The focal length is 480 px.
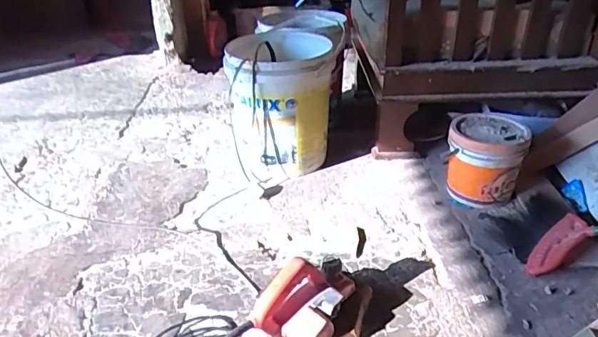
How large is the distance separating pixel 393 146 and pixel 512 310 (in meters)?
0.667

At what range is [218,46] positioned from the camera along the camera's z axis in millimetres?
2008

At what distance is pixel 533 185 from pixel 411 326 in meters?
0.685

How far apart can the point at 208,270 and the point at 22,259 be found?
45.1 centimetres

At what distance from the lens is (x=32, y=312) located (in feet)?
3.284

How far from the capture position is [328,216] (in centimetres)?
128.1

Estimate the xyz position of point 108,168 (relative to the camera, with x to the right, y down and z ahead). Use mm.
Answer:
(-611, -1, 1532)

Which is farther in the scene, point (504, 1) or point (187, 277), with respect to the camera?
point (504, 1)

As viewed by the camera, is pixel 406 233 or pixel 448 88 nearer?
pixel 406 233

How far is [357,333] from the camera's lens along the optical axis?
0.927 m

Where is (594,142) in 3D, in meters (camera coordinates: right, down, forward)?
(0.826, -0.073, 1.331)

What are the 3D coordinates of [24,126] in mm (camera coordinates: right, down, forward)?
(-1000, -155, 1737)

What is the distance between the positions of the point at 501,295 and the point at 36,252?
108.2cm

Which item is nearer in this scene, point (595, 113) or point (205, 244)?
point (205, 244)

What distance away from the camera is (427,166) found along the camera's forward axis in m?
1.476

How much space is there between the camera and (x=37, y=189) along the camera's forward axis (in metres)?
1.433

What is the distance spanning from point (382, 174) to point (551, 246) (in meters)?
0.527

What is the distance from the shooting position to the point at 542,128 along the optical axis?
4.970 ft

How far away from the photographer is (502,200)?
1.286 meters

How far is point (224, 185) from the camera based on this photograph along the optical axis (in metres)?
1.453

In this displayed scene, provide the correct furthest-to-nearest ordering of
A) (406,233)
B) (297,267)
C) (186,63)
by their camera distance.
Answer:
1. (186,63)
2. (406,233)
3. (297,267)

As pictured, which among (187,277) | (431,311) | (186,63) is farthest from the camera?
(186,63)

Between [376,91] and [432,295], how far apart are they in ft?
2.206
